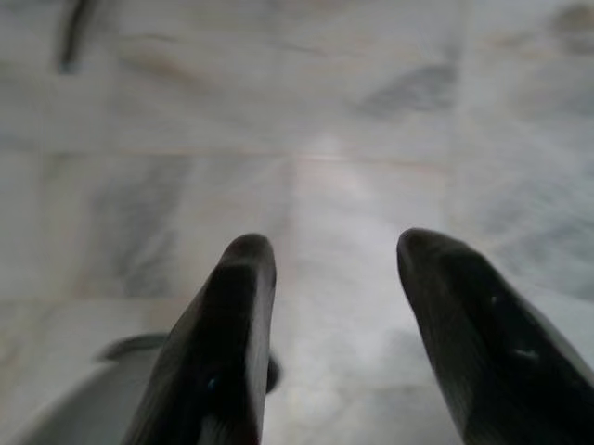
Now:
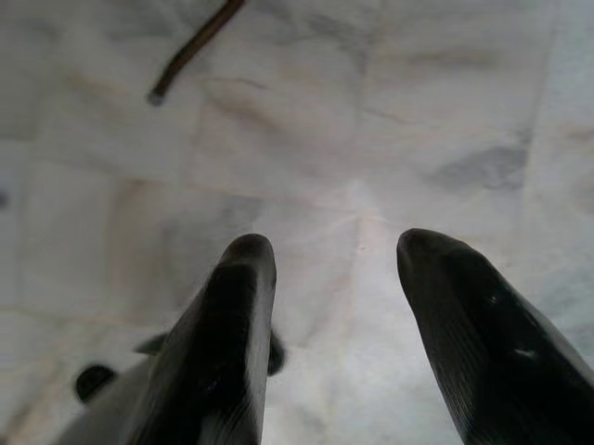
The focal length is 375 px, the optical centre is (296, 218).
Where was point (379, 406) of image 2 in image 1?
[339, 344]
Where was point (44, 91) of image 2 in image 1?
out of view
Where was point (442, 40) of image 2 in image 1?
out of view
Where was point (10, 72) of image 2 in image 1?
out of view
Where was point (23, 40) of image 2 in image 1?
out of view
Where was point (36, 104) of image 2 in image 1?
out of view
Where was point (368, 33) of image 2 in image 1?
out of view
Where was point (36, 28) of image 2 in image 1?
out of view
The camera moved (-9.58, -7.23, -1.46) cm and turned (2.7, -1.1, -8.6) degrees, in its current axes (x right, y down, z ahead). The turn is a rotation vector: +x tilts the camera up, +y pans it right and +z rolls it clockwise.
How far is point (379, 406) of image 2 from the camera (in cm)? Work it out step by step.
In image 1: (339, 344)
Lens distortion: small
Without the rotation = (339, 344) rotated by (-2.7, 1.1, 8.6) degrees = (326, 370)
Parallax in x = 326 − 379 = -53 px
Pixels from centre = 326 − 296 = 30 px
Depth = (focal length × move right − pixels from centre × move ahead) / parallax = (375 × (-9.58) − 30 × (-1.46)) / (-53) = (-3592.5 − (-43.8)) / (-53) = -3548.7 / (-53) = 67.0 cm
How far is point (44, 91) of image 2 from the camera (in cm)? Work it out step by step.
In image 1: out of view, so can't triangulate
Depth by eye ≈ 87.6 cm
